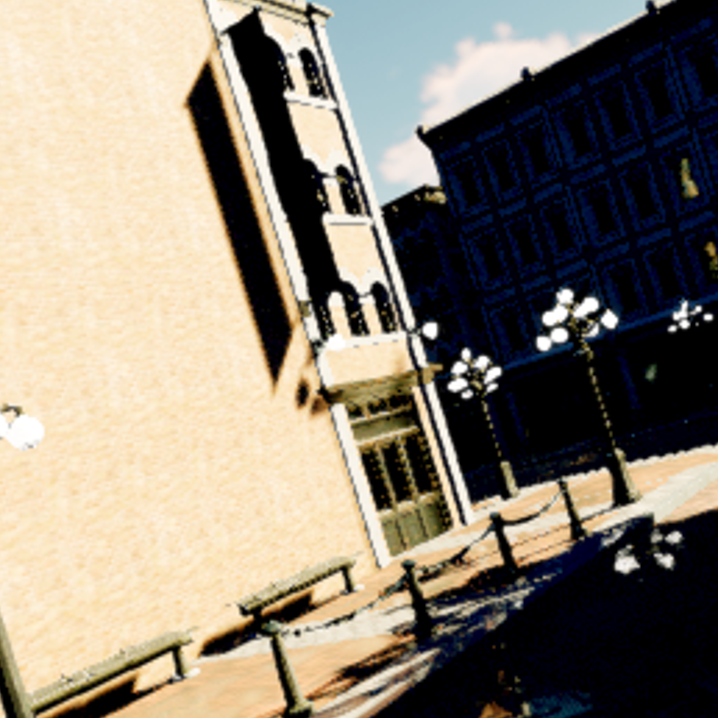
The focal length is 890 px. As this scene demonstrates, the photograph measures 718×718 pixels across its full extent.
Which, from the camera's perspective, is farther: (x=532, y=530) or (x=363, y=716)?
(x=532, y=530)

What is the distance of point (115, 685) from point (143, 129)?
8482 mm

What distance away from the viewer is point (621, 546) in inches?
444

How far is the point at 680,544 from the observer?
10.4m

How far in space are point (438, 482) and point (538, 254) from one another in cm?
1767

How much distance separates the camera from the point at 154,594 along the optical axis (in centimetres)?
1261

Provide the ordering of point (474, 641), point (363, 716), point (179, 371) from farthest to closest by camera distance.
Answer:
point (179, 371), point (474, 641), point (363, 716)

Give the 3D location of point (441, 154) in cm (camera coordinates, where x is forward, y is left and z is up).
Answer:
(3602, -347, 807)

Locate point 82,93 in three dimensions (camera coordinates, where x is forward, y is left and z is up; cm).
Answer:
(1440, 401, 392)

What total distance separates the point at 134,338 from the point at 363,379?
198 inches

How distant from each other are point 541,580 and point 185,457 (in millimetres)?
5888

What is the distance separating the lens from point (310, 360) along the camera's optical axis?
16326 millimetres

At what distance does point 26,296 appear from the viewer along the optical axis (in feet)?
41.5

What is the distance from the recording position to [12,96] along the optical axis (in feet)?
44.2

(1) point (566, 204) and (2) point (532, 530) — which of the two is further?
(1) point (566, 204)

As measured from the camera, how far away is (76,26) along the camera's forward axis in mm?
14716

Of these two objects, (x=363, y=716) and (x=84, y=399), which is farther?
(x=84, y=399)

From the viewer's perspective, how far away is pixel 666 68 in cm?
3012

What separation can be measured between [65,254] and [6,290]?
3.63 feet

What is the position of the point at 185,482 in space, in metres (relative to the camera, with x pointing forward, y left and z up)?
(13.55, 2.47, -1.86)

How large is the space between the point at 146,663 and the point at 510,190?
26468 millimetres

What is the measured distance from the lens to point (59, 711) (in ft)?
36.7

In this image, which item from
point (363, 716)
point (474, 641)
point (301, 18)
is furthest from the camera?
point (301, 18)
